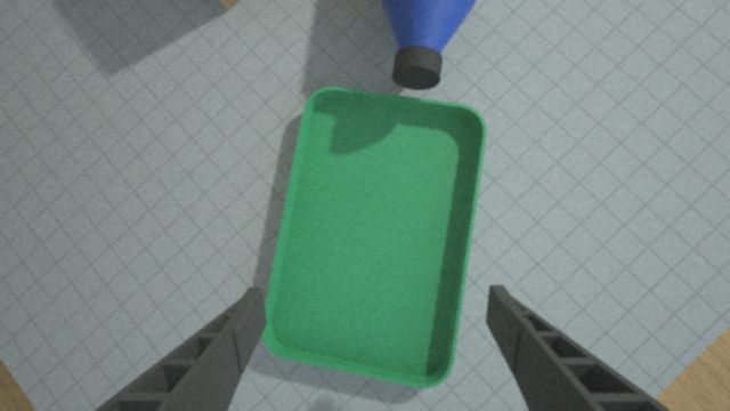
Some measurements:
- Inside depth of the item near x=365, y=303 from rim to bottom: 12mm
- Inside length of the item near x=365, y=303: 178mm
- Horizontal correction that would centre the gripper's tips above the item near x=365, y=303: 37mm
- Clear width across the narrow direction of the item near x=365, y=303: 120mm
